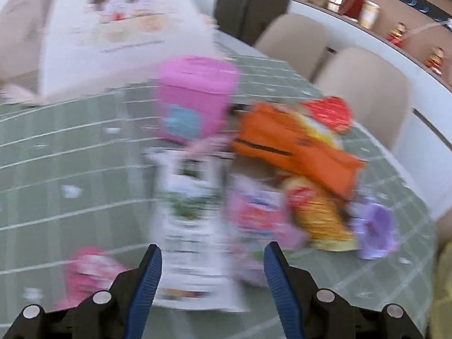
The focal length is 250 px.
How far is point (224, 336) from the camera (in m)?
0.17
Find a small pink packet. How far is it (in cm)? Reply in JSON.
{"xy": [91, 269], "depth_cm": 16.8}
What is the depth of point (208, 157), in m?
0.25
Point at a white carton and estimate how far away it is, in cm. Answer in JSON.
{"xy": [191, 231], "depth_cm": 19.5}
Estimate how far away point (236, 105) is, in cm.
37.5
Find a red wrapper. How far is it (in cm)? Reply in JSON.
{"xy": [328, 112], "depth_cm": 33.1}
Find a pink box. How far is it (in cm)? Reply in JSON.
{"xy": [193, 98], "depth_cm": 24.0}
